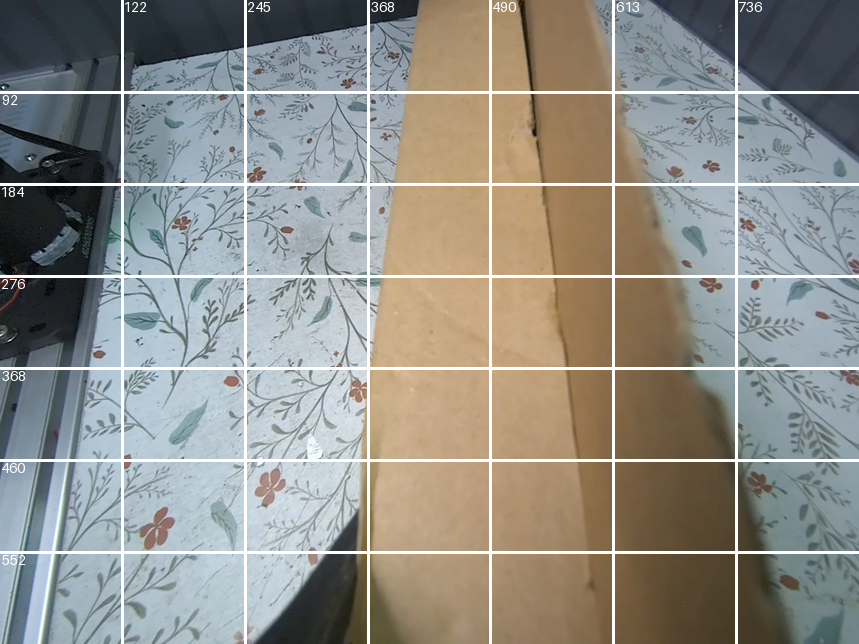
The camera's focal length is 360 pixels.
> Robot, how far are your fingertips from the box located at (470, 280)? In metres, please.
0.059 m
